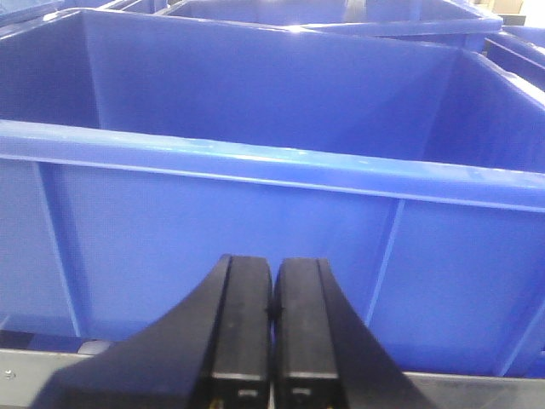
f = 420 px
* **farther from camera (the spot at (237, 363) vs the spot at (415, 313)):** spot at (415, 313)
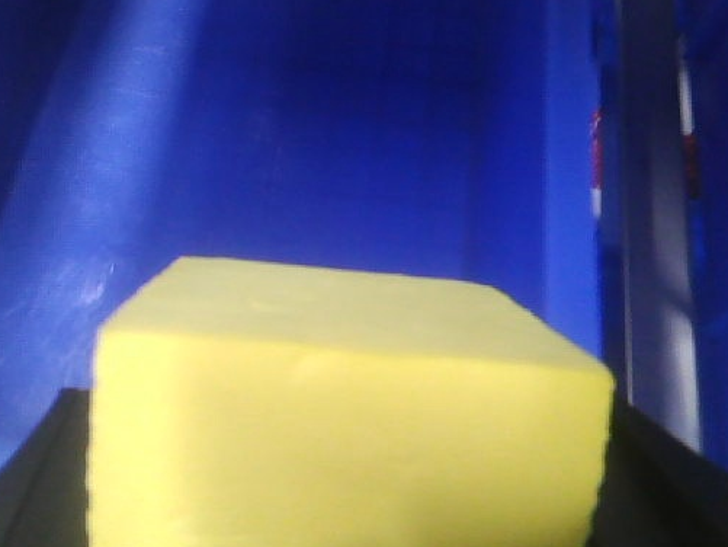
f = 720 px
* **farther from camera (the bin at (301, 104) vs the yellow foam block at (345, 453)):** bin
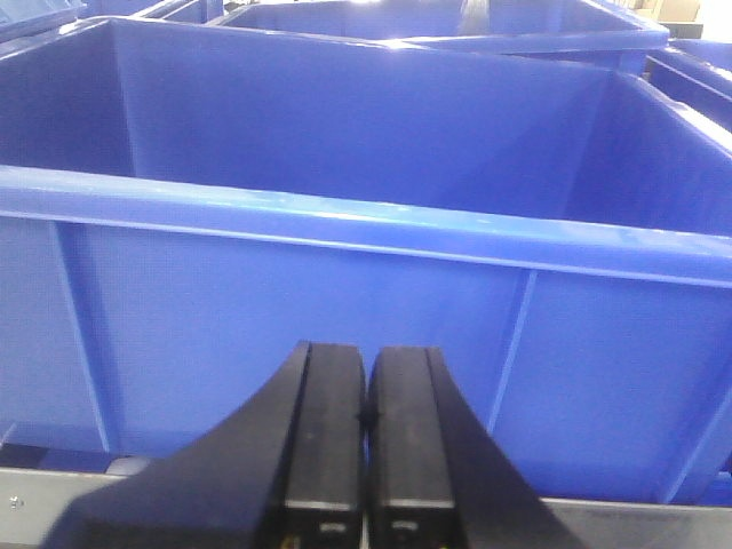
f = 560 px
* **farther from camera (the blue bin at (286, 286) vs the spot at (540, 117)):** spot at (540, 117)
